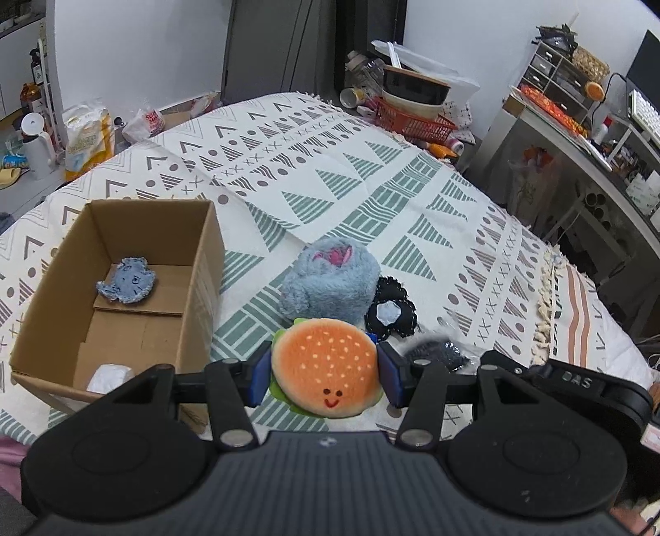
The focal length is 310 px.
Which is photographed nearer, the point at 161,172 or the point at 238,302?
the point at 238,302

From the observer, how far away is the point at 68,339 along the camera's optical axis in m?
0.213

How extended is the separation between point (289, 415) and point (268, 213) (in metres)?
0.262

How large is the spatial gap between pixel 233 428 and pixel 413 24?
117.8cm

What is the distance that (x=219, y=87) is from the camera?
1409 mm

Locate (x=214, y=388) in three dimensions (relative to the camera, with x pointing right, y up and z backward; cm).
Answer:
(-3.2, -3.3, -8.1)

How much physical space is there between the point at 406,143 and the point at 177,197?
0.486 m

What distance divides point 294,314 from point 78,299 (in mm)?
226

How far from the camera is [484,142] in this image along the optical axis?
0.601m

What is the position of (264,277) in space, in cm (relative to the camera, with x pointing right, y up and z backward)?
(-7.0, -0.3, -34.0)

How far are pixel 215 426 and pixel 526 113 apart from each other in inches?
25.78

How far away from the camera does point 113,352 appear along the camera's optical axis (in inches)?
9.66

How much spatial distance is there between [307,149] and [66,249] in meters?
0.419

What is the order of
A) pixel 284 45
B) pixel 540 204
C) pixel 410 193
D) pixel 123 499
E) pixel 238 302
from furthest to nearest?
pixel 284 45 → pixel 540 204 → pixel 410 193 → pixel 238 302 → pixel 123 499

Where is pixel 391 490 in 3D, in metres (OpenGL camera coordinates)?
(0.012, -0.039, -0.044)

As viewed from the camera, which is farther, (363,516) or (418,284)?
(418,284)

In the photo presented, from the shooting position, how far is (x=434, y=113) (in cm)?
59.8

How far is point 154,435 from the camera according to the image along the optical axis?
0.178 ft

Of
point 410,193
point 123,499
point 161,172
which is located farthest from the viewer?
point 410,193

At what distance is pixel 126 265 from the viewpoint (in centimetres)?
28.6

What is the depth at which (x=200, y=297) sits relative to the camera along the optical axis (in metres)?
0.226

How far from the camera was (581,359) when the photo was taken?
360 millimetres

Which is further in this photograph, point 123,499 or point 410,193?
point 410,193
